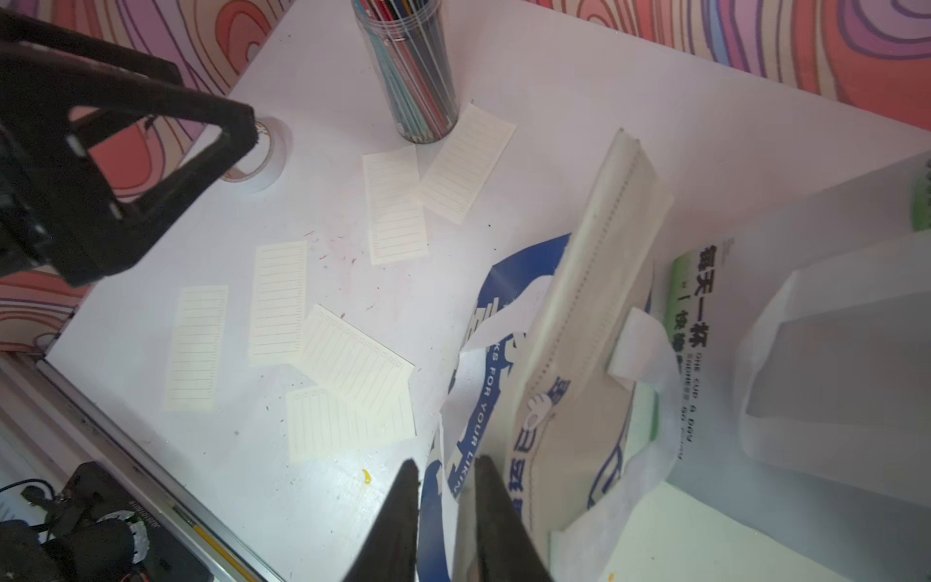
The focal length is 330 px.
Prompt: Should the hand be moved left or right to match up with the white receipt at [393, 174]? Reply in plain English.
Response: Left, judging by the image.

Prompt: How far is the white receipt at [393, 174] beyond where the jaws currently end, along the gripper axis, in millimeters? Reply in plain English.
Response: 370 mm in the pointing direction.

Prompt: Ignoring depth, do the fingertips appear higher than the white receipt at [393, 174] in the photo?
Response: No.

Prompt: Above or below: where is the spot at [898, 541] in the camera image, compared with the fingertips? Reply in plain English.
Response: In the camera image, the spot at [898, 541] is below the fingertips.

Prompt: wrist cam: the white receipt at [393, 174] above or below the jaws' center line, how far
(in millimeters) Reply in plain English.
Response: 25 mm up in the wrist view.

